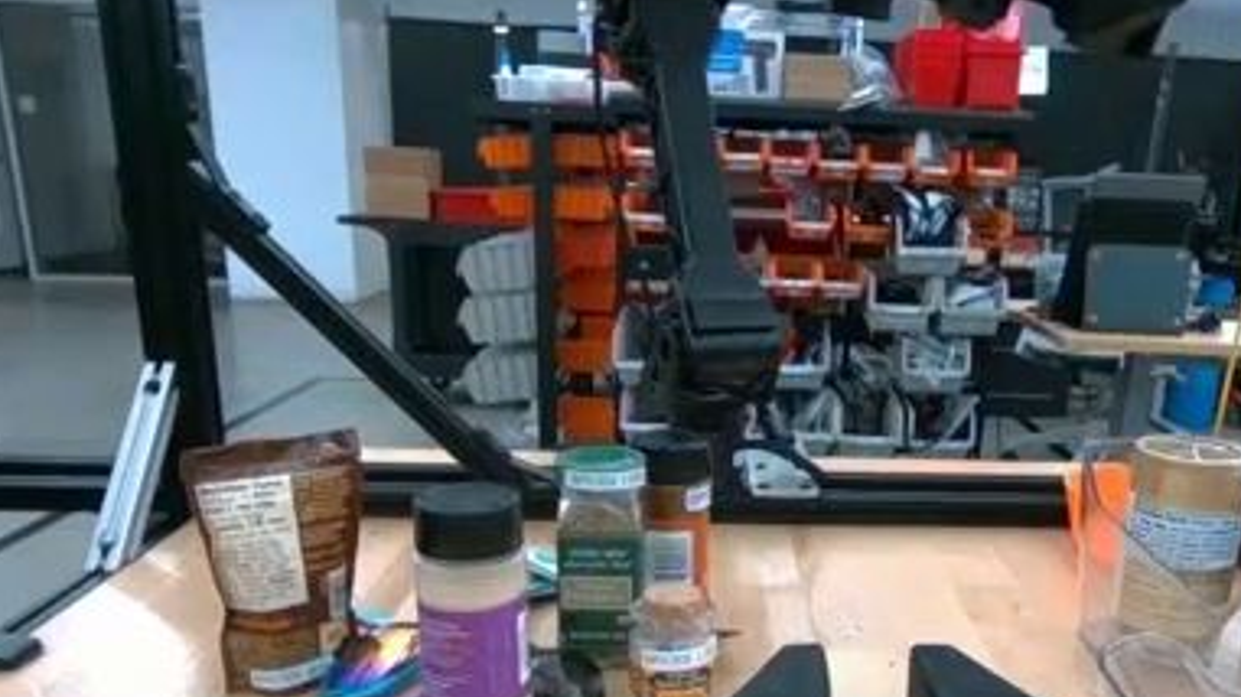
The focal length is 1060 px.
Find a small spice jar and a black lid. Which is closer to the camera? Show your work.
Small spice jar: at (675, 613), depth ≈ 47.3 cm
Black lid: at (467, 512), depth ≈ 42.0 cm
Compare the depths: 42.0 < 47.3
Closer to the camera: black lid
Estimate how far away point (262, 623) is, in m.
0.476
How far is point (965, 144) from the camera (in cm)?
221.8
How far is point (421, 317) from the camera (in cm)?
337.3
